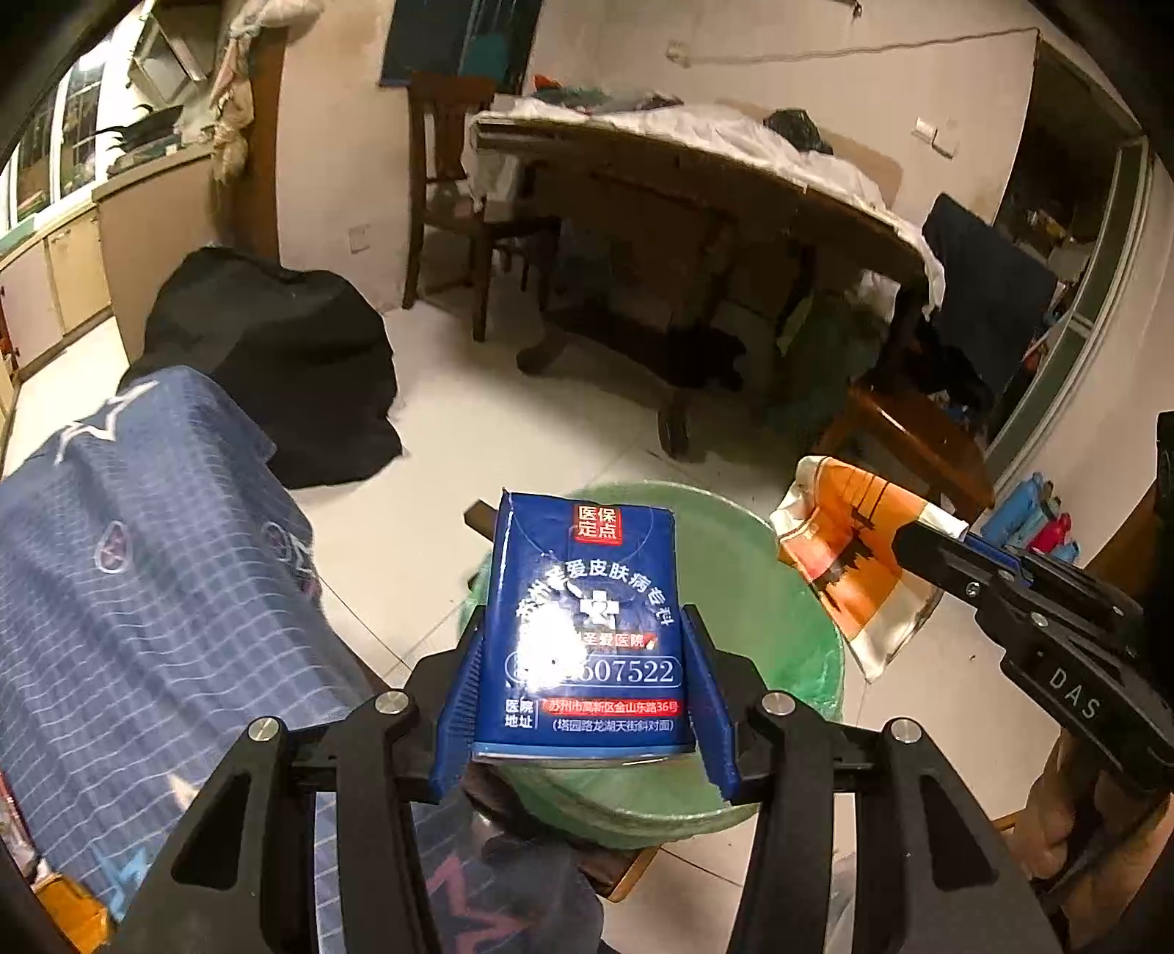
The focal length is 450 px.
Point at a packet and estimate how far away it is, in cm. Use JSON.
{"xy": [580, 657], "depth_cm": 10.0}
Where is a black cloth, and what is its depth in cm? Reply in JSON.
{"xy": [295, 346], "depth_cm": 88.0}
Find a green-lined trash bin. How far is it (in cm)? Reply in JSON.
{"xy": [760, 610], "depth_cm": 33.6}
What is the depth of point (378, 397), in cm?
109.0
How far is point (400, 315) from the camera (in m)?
1.497
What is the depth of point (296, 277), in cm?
100.9
